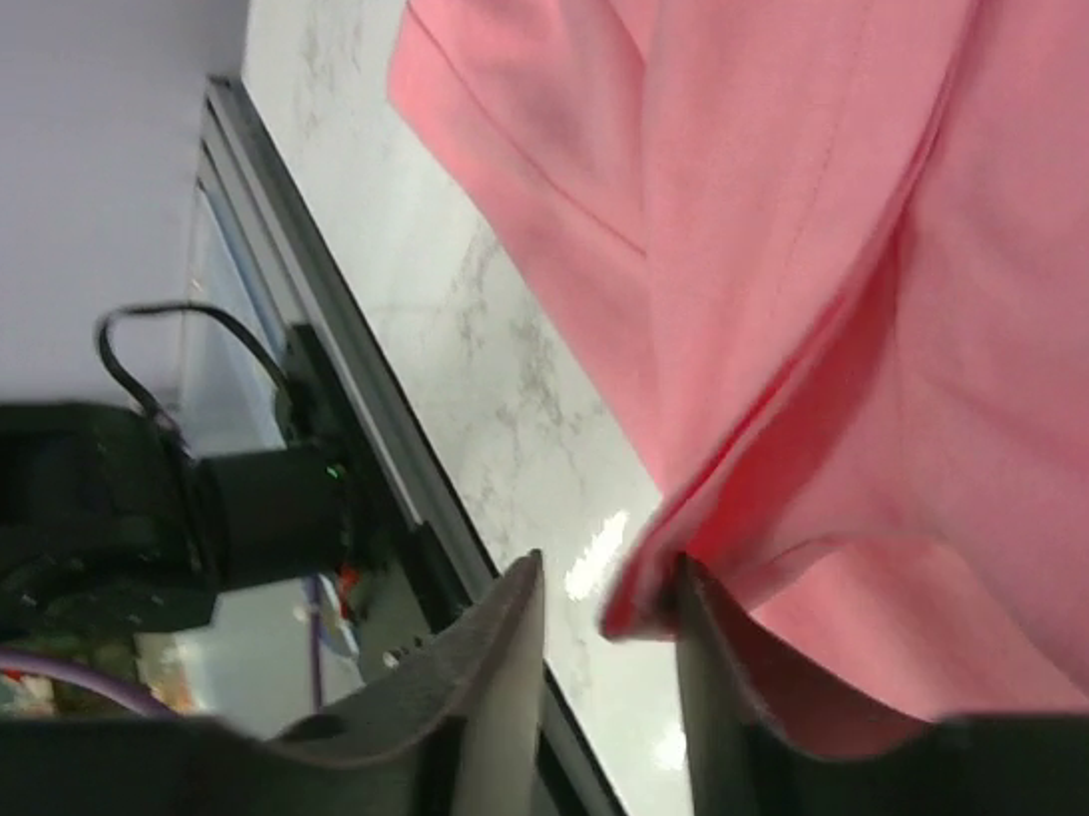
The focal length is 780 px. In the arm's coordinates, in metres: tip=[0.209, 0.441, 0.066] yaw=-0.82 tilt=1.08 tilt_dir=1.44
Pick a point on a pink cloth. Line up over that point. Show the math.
Pink cloth: at (894, 262)
Where the gripper would land: (748, 546)
Offset right in the image ≈ 0.034 m
Offset up in the image ≈ 0.058 m
Image right, in the arm's axes = (cos(yaw), sin(yaw)) = (cos(-0.82), sin(-0.82)) = (0.682, -0.731)
Image up, in the arm's axes = (-sin(yaw), cos(yaw)) = (0.731, 0.682)
Move = offset right · image right + offset up · image up = 0.034 · (0.682, -0.731) + 0.058 · (0.731, 0.682) = (0.066, 0.015) m
Target = tip + move = (0.209, 0.441) + (0.066, 0.015) = (0.275, 0.456) m
Distance to move = √(0.066² + 0.015²) = 0.068 m
Lined up to begin with (within 0.02 m)? 0.068 ≥ 0.02, so no
